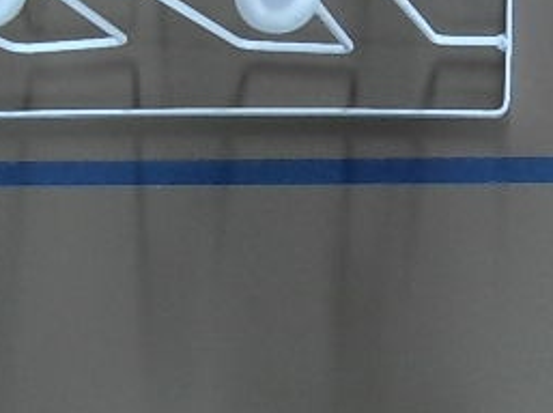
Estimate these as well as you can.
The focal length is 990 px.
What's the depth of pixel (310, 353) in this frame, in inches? 15
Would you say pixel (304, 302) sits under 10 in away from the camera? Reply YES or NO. NO
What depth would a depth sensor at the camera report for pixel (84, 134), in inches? 16
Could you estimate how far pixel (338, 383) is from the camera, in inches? 15
